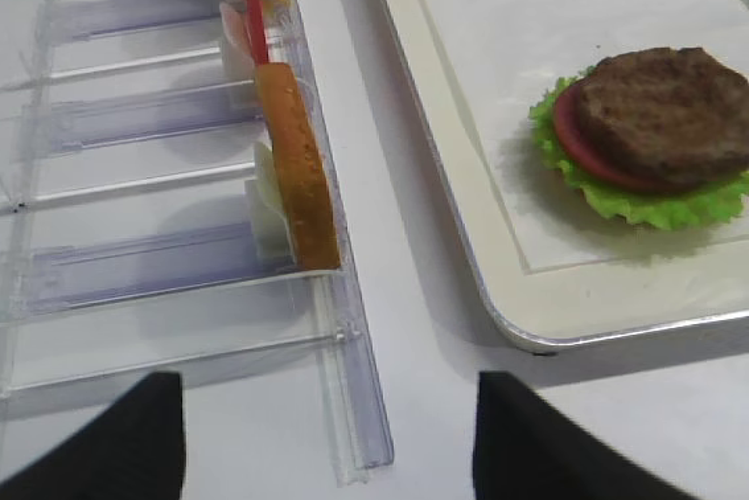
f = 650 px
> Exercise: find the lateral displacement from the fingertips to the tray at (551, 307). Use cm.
10.7 centimetres right
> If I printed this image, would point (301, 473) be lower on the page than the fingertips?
yes
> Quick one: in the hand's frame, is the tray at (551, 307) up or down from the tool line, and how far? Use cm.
6.0 centimetres down
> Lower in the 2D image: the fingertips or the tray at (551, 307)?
the fingertips
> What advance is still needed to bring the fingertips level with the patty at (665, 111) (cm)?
22.5 centimetres
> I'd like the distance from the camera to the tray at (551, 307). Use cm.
30.9 centimetres
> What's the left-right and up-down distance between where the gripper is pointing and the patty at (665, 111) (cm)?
16.9 centimetres right / 2.4 centimetres up
